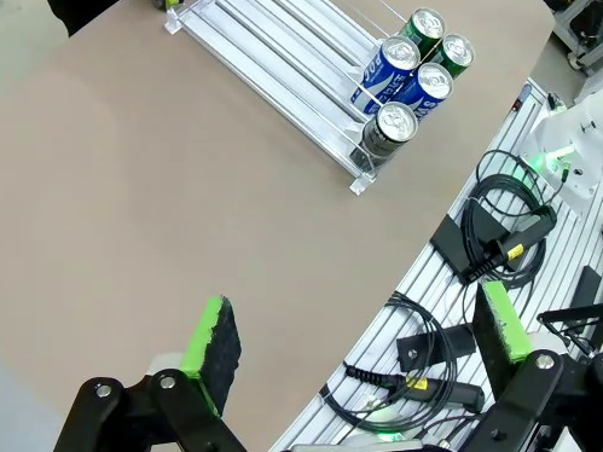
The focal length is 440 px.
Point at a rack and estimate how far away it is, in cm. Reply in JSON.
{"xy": [301, 47], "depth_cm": 65.5}
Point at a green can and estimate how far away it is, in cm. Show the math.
Pixel: (424, 29)
Endpoints: (411, 16), (437, 43)
Span in the image = √((437 − 411)² + (43 − 16)²) = 37 px
Real span ≈ 5.0 cm
Depth = focal length × real span ÷ span in the image = 440 × 5.0 ÷ 37 = 59.5 cm
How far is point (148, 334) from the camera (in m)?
0.476
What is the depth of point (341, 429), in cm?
61.6
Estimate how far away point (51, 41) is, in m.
1.437
